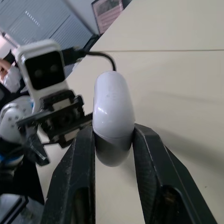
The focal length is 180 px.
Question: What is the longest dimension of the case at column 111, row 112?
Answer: 2.1 in.

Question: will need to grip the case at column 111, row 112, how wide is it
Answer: 0.8 in.

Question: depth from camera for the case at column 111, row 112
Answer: 3.3 in.

